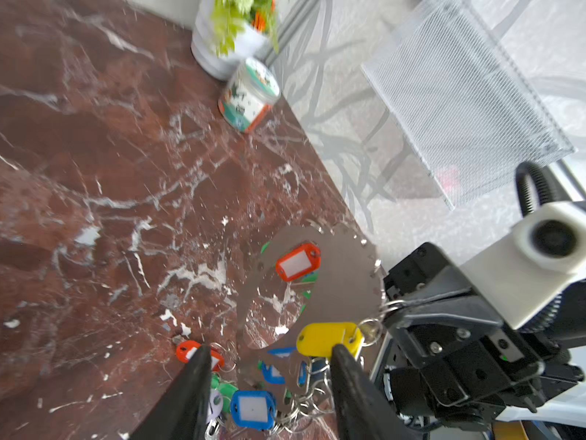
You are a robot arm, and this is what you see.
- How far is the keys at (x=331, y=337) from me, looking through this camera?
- 16.2 cm.
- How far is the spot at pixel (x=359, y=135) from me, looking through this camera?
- 68.6 cm.
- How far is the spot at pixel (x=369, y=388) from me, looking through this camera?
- 7.3 cm.
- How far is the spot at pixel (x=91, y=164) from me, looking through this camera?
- 24.0 cm.
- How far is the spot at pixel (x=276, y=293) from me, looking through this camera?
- 35.1 cm.
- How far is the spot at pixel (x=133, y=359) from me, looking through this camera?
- 19.9 cm.
